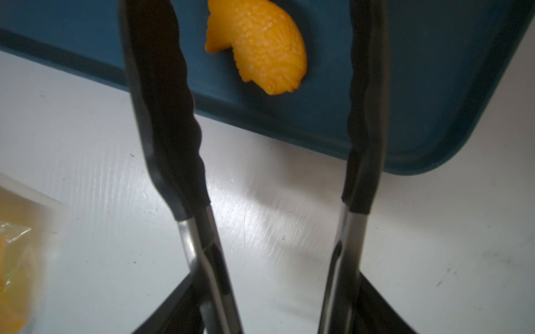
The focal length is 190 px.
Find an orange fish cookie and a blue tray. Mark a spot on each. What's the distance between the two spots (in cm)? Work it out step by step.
Orange fish cookie: pixel (251, 26), depth ≈ 9.2 cm
Blue tray: pixel (454, 39), depth ≈ 11.0 cm
Offset across the image ≈ 11.8 cm
Depth offset = 11.0 - 9.2 = 1.8 cm
Total distance = sqrt(offset across the image^2 + depth offset^2) = sqrt(11.8^2 + 1.8^2) = 11.9 cm
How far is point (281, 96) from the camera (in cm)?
11.6
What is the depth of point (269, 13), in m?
0.091
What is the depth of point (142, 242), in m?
0.143
